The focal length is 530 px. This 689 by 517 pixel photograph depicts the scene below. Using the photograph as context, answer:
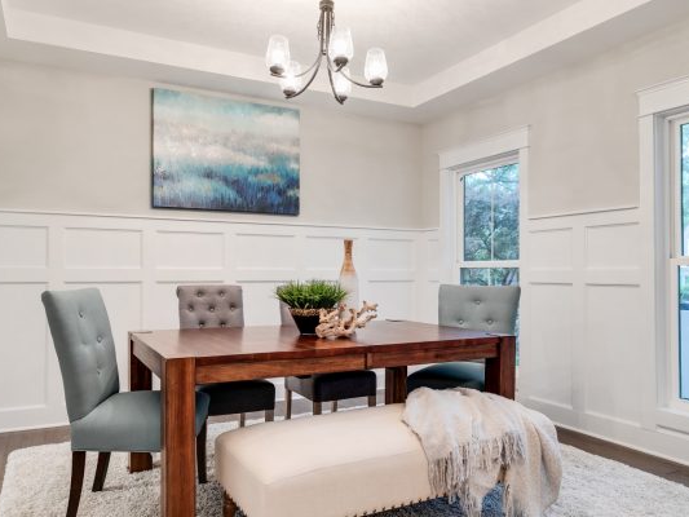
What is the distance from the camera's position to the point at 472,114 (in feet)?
15.1

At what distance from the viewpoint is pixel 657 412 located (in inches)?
124

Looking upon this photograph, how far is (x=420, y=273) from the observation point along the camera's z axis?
17.0 feet

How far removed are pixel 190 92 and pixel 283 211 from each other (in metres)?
1.19

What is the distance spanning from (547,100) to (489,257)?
4.47ft

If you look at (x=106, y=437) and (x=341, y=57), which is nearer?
(x=106, y=437)

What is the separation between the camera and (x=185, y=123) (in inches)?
161

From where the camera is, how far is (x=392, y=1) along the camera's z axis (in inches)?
126

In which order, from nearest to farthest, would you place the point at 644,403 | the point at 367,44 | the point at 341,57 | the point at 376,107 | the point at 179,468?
the point at 179,468 < the point at 341,57 < the point at 644,403 < the point at 367,44 < the point at 376,107

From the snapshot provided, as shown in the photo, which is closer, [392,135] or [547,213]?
[547,213]

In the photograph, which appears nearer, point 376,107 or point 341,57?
point 341,57

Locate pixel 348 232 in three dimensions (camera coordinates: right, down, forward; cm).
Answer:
(3, -24, 485)

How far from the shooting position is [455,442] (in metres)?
1.99

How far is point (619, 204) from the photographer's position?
341 centimetres

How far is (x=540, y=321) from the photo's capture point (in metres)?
3.92

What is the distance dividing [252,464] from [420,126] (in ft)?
13.6

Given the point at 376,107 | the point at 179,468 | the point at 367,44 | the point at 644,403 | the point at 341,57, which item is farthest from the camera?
the point at 376,107

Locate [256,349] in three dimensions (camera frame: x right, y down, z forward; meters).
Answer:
(-0.35, 0.36, 2.08)

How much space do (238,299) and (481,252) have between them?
2344mm

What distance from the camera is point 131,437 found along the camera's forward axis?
2.03m

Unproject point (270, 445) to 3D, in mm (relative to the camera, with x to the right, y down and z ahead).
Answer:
(-260, 656, 1861)

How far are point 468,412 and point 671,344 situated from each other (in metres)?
1.79

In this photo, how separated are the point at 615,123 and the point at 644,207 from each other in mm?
587
